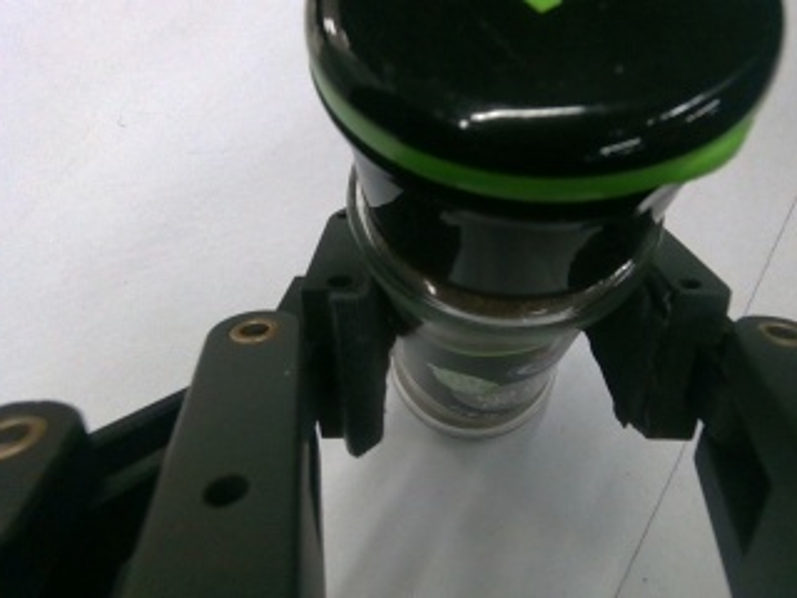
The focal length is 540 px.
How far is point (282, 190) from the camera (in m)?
0.165
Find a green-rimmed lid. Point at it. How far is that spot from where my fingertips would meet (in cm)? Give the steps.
Where the fingertips would meet: pixel (477, 275), depth ≈ 10.8 cm
Green-rimmed lid: pixel (536, 100), depth ≈ 3.7 cm
Forward = object depth - fingertip depth = 3.7 - 10.8 = -7.1 cm
Right of the fingertips ≈ 0.1 cm
Down from the fingertips ≈ -0.9 cm
Total distance = √(forward² + right² + down²) = √((-7.1)² + 0.1² + (-0.9)²) = 7.2 cm
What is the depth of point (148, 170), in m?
0.167
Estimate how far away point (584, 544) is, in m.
0.127
